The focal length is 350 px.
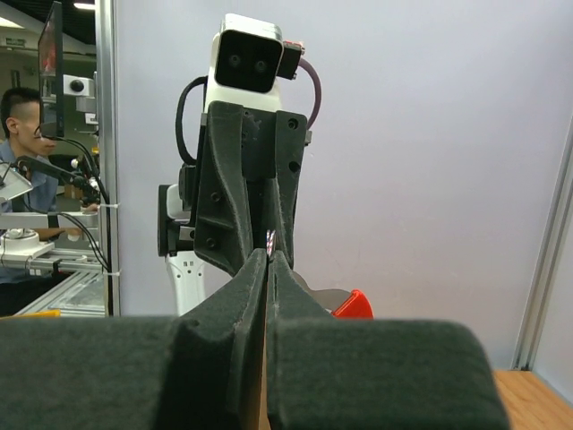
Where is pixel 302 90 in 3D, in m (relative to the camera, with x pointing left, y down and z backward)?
(-0.038, -0.255, -0.724)

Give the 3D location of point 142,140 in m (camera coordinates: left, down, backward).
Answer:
(0.300, -0.154, -0.737)

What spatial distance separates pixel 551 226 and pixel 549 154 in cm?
16.8

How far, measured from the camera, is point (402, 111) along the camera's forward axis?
757 millimetres

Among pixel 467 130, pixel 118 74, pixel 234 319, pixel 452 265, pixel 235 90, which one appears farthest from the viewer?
pixel 452 265

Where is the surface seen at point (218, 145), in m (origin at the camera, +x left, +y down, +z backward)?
(0.040, -0.041, -0.215)

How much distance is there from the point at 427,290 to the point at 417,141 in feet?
1.19

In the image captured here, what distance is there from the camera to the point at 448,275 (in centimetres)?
84.3

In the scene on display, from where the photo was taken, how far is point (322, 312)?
8.3 cm

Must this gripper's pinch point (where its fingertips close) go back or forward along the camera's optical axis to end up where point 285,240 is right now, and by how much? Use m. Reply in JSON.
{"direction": "forward", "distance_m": 0.037}

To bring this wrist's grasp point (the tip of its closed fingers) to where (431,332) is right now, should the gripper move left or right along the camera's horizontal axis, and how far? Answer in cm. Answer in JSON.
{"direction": "right", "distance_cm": 2.0}

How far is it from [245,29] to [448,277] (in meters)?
0.80

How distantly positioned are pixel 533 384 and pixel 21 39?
4502mm

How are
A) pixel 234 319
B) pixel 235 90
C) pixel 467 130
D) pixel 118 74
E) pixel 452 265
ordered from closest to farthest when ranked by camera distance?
1. pixel 234 319
2. pixel 235 90
3. pixel 118 74
4. pixel 467 130
5. pixel 452 265

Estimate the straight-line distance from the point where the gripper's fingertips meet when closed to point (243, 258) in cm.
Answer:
2.6

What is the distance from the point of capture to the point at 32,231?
1261 mm

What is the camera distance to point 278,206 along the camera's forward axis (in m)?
0.20

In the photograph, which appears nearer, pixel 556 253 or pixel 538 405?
pixel 538 405

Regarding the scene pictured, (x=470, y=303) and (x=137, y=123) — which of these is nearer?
(x=137, y=123)

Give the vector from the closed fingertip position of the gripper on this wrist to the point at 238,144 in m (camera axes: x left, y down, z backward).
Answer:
(0.022, -0.062, -0.069)

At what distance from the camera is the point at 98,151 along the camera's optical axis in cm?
72.2

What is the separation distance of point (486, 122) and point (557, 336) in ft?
1.72

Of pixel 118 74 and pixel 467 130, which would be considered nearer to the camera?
pixel 118 74

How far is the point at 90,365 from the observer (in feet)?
0.10

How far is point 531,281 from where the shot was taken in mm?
853

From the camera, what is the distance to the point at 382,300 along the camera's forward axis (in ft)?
2.79

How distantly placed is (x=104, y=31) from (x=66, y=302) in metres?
0.74
